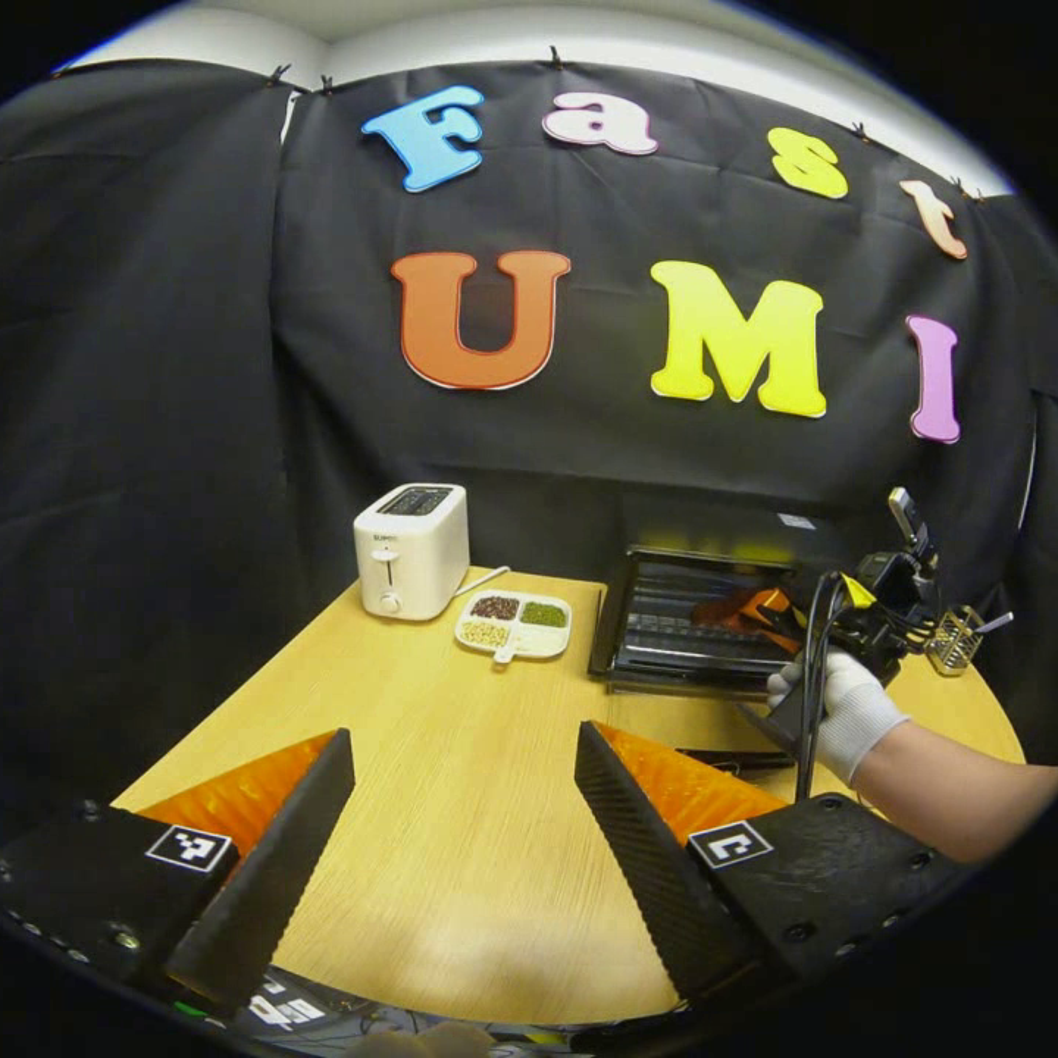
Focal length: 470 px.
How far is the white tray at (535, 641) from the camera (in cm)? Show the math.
Real size ≈ 14.9 cm
Edge pixels: (455, 621), (569, 634)
Apparent size = √((569 - 455)² + (634 - 621)²) = 115 px
Distance = focal length · real size / apparent size = 470 · 14.9 / 115 = 60.9 cm
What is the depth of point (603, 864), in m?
0.28
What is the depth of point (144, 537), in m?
0.59
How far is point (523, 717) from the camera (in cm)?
45.2
